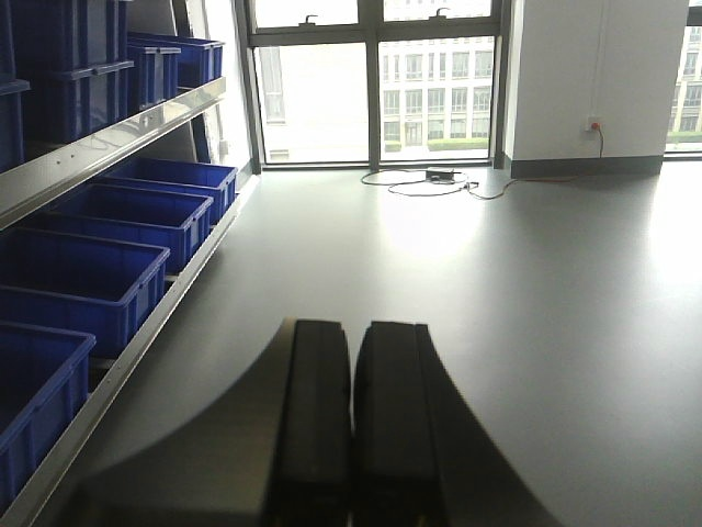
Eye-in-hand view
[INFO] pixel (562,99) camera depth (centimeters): 307
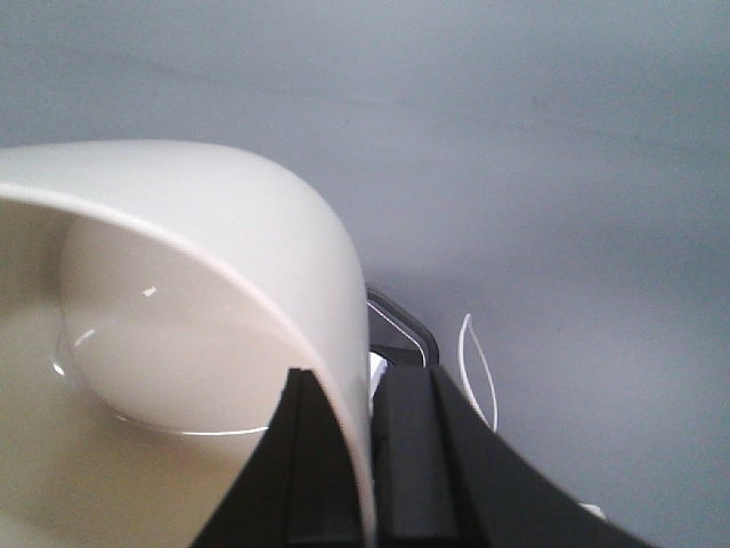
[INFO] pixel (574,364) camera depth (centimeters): 106
